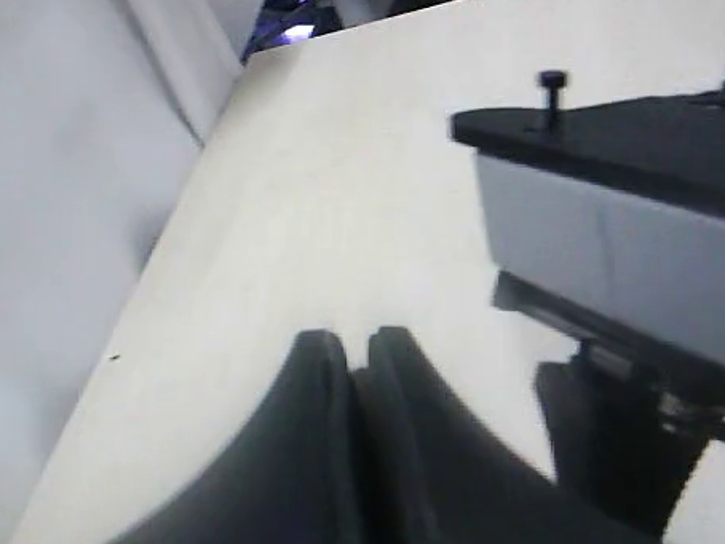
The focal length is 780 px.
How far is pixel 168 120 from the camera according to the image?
2.277 ft

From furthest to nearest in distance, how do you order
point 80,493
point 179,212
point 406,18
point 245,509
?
point 406,18, point 179,212, point 80,493, point 245,509

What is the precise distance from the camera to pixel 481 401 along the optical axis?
1.334 feet

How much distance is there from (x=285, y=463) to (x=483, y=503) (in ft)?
0.067

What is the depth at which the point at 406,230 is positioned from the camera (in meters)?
0.532

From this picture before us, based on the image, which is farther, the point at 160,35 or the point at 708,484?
the point at 160,35

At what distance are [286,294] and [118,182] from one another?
185 mm

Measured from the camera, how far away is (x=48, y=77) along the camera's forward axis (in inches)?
21.62

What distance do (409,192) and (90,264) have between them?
23.5 cm

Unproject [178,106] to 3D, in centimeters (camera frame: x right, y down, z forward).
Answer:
(-16.9, -15.2, 71.1)

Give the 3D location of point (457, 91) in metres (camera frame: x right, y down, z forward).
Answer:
(0.079, -0.150, 0.644)

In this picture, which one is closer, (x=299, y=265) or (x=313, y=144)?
(x=299, y=265)

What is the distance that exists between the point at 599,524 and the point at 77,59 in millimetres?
593

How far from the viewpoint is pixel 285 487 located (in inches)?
2.94

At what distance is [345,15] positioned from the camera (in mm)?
1177

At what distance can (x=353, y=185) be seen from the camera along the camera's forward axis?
595 mm

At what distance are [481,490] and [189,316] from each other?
0.493 metres

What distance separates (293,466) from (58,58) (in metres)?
0.555

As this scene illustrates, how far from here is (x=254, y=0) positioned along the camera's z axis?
79.9cm

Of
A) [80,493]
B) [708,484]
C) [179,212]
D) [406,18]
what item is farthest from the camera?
[406,18]

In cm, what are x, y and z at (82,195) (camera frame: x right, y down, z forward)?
(-20.4, -5.6, 56.8)

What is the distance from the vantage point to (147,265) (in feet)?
2.028

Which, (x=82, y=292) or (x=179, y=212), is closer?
(x=82, y=292)
